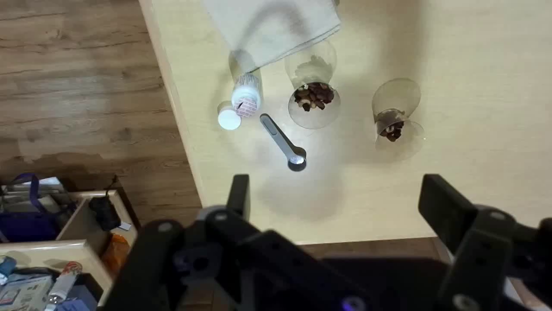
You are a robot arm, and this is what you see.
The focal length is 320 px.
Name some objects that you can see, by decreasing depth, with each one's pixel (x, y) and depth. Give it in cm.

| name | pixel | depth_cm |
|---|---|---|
| blue bag | [41, 225] | 149.0 |
| gray measuring spoon | [296, 156] | 65.1 |
| clear glass cup | [398, 137] | 62.0 |
| white bottle cap | [228, 118] | 59.6 |
| clear glass cup | [315, 65] | 55.5 |
| white cloth | [258, 33] | 50.6 |
| white pill bottle | [246, 99] | 49.9 |

